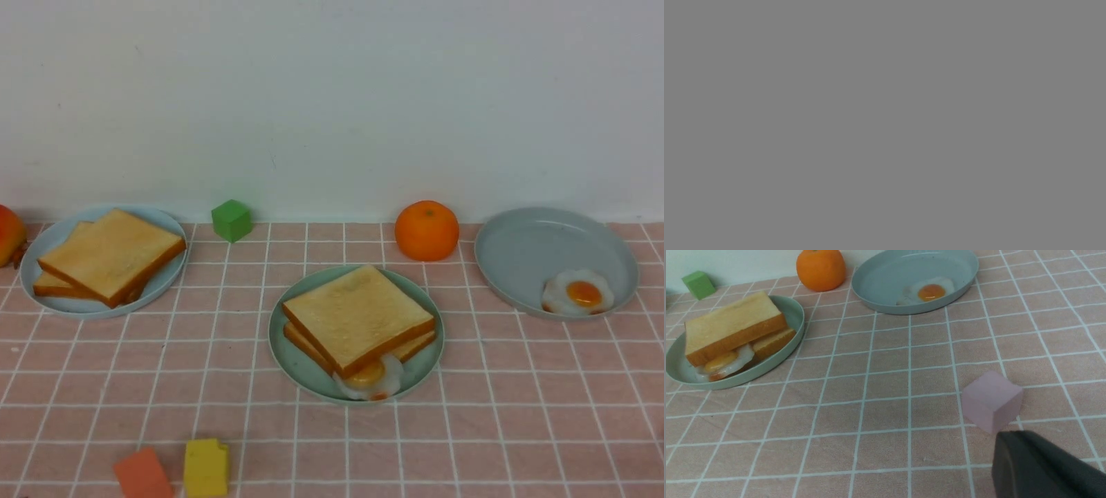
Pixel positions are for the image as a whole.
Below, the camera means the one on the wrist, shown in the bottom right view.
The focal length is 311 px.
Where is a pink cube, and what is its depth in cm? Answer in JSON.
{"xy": [990, 400], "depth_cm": 24.6}
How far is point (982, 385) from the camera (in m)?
0.257
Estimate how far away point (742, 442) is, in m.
0.309
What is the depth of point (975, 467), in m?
0.249
